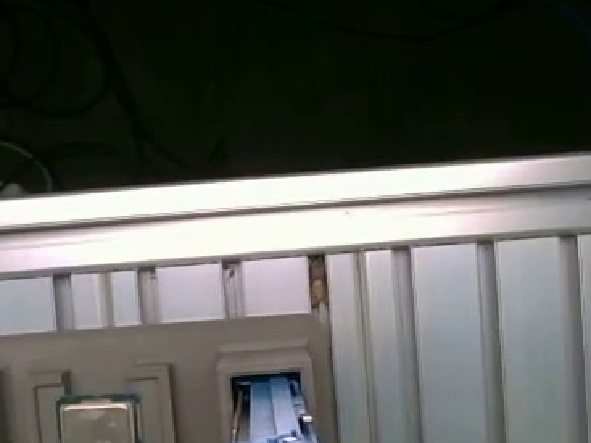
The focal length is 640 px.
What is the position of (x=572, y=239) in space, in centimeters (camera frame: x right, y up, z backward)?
(13.1, -0.9, -30.4)

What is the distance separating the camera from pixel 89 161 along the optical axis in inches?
44.32

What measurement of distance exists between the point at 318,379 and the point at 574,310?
12.7 cm

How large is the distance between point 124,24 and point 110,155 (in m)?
0.23

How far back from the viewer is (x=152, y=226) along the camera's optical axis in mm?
297

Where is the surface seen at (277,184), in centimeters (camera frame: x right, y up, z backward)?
(-0.8, 1.7, -30.0)

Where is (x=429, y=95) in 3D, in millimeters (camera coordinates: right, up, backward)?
(237, 221, -1158)

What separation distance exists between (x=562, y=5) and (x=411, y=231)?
104.3 centimetres

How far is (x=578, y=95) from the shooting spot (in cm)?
117.1

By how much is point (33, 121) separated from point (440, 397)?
3.343 feet

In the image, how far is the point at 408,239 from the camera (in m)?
0.30

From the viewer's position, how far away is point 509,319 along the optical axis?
30.1 centimetres

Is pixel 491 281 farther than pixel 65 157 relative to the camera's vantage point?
No

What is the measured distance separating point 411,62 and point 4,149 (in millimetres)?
736

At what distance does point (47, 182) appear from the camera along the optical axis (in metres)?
1.12

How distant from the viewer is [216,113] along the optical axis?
44.77 inches

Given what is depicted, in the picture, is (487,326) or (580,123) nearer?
(487,326)

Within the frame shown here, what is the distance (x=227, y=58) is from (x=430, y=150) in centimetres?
39.3

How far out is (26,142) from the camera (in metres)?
1.12

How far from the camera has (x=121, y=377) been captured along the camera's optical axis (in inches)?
11.07

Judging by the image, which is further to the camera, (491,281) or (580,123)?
(580,123)
